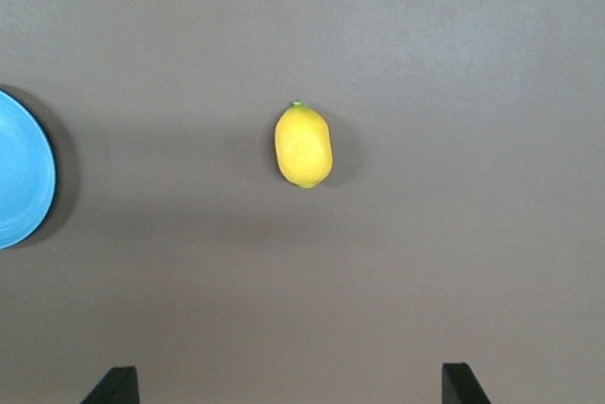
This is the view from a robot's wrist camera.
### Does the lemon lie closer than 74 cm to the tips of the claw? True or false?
True

